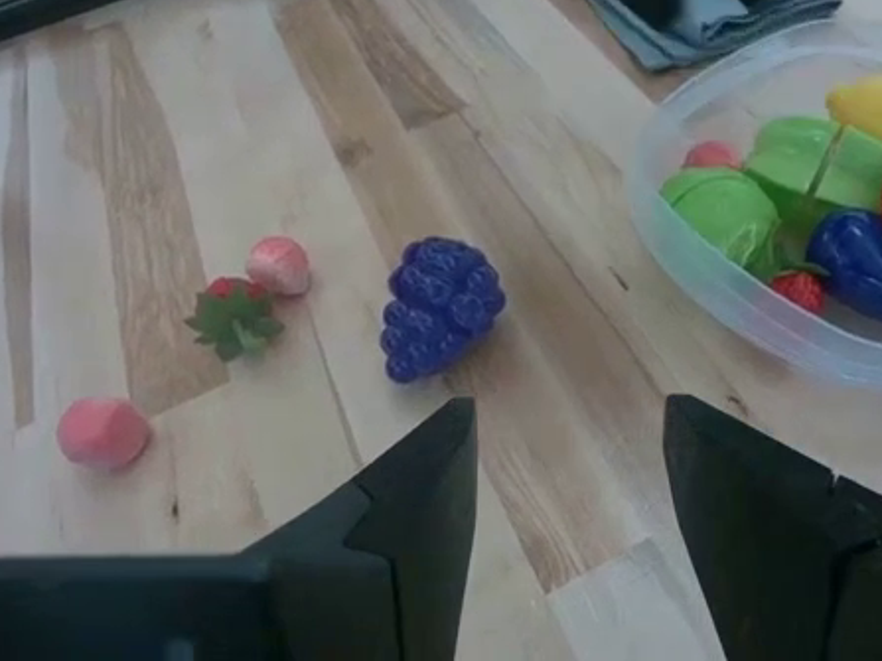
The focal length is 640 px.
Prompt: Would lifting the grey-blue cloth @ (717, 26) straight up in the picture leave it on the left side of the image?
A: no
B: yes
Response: A: no

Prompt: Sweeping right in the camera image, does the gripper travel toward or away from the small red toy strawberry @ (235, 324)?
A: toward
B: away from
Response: B: away from

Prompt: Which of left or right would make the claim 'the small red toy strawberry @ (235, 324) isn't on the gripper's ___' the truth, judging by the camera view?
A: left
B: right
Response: B: right

